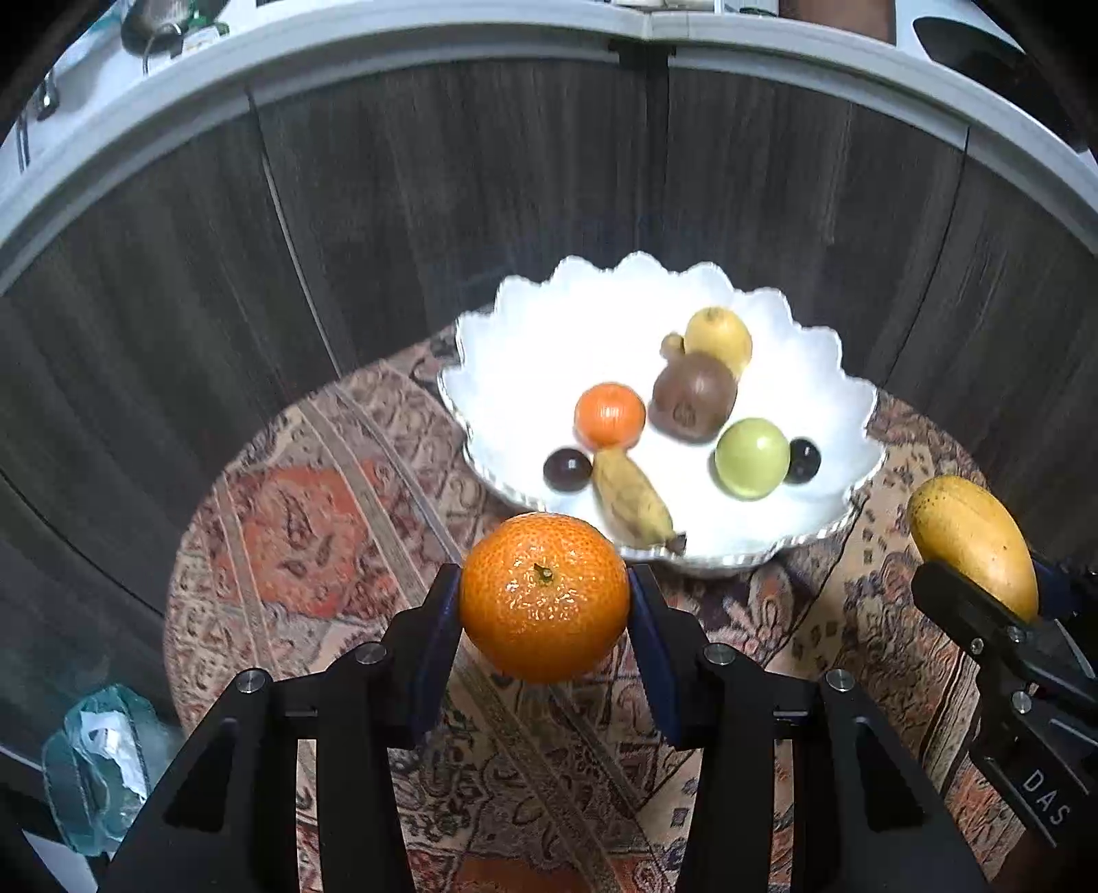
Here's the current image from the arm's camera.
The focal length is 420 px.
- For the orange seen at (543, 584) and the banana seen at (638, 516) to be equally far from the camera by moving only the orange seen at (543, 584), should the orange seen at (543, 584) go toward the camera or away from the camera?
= away from the camera
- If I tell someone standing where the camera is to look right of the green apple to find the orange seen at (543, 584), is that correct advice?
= no
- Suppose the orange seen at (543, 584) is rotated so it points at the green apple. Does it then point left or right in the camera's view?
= right
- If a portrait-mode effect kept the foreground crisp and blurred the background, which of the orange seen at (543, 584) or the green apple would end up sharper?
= the orange
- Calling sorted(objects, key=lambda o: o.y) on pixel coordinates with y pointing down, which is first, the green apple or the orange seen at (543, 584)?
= the green apple
